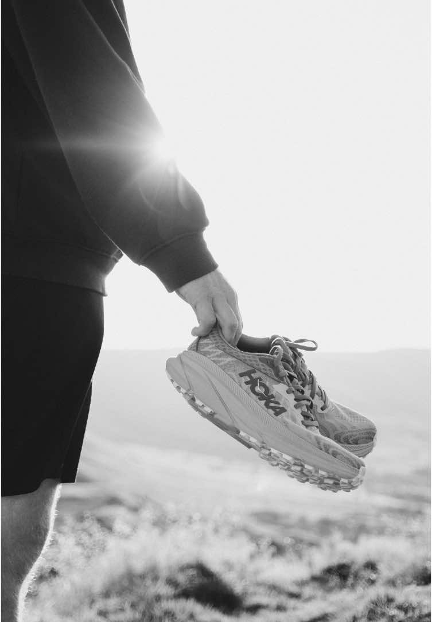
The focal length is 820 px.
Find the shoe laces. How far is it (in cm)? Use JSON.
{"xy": [294, 386], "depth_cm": 113.5}
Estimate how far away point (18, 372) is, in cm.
102.9
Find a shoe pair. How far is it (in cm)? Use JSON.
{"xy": [275, 407], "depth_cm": 109.6}
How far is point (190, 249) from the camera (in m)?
0.981
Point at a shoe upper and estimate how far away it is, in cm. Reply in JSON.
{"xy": [272, 387], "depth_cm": 111.1}
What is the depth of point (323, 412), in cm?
115.7
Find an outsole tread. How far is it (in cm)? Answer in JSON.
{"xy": [275, 455], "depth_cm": 105.5}
